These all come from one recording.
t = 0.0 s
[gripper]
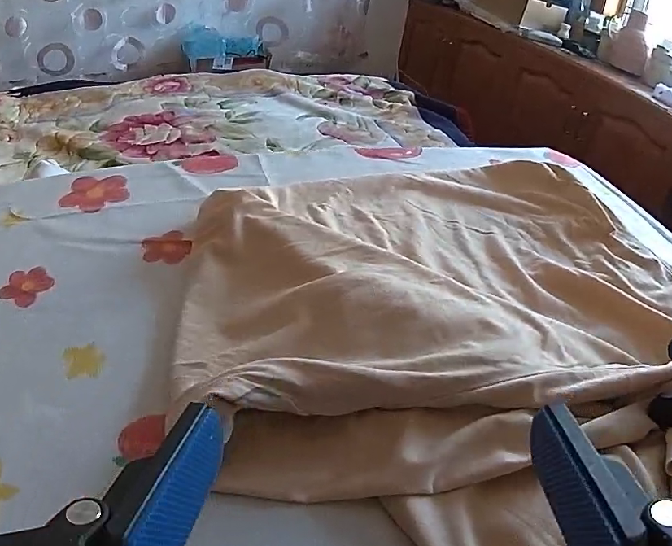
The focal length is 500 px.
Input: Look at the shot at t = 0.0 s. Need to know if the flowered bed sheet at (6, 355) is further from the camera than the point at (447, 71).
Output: No
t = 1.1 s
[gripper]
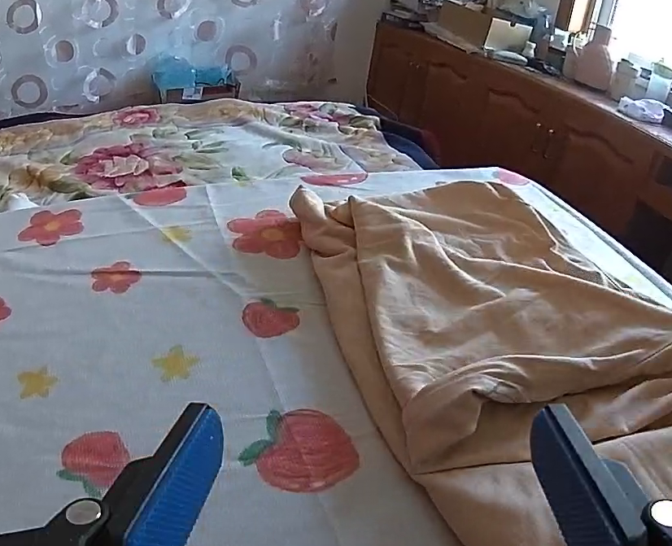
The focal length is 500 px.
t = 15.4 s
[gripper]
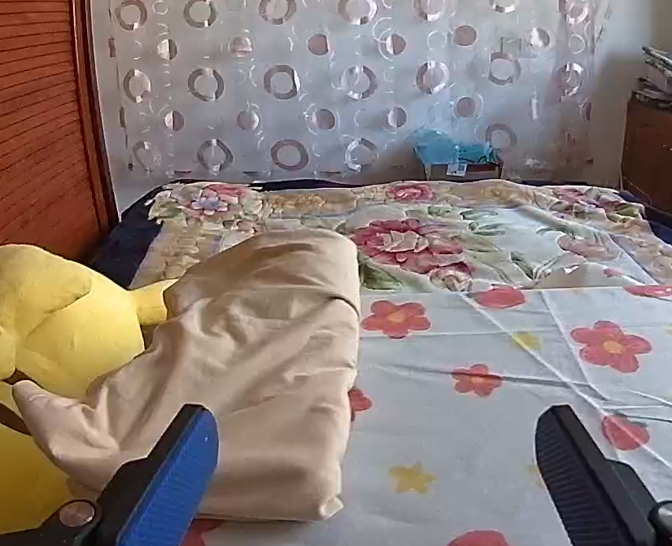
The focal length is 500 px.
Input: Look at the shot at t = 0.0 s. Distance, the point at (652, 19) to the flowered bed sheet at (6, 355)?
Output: My estimate is 6.5 feet.
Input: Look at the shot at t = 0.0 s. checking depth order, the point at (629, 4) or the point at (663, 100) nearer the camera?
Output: The point at (663, 100) is in front.
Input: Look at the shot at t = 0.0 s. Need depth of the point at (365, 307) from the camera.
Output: Roughly 0.8 feet from the viewpoint.
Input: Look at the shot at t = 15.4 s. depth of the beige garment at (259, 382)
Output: Depth: 1.0 feet.
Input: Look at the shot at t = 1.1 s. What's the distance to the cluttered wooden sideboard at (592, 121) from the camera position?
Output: The cluttered wooden sideboard at (592, 121) sits about 4.3 feet away.
